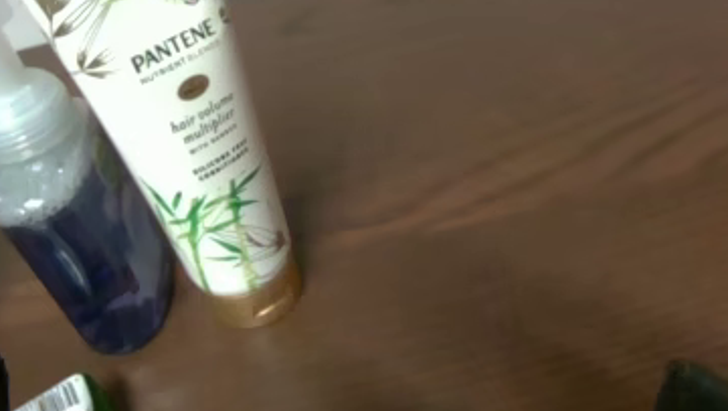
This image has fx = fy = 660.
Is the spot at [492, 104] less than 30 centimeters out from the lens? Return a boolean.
false
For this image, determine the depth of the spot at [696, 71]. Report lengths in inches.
15.3 inches
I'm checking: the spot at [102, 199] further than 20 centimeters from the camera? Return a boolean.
true
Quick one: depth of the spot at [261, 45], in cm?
50.6 centimeters
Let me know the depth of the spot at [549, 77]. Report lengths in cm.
41.0 centimeters
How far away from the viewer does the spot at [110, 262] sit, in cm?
27.8 centimeters
